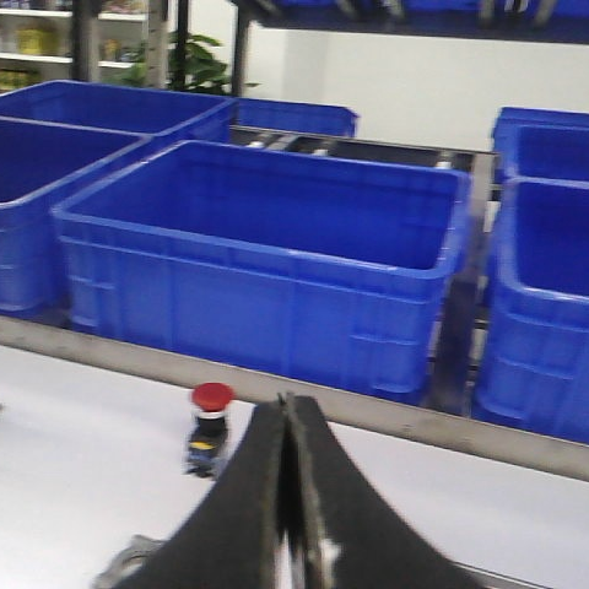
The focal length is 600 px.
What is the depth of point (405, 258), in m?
0.865
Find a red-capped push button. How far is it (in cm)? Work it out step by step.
Location: (211, 398)
Edges: (192, 397), (232, 397)
Apparent size = 232 - 192 = 40 px
Real size ≈ 3.5 cm
Depth = focal length * real size / apparent size = 600 * 3.5 / 40 = 52.5 cm
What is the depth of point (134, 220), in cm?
80.7
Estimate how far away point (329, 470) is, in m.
0.086
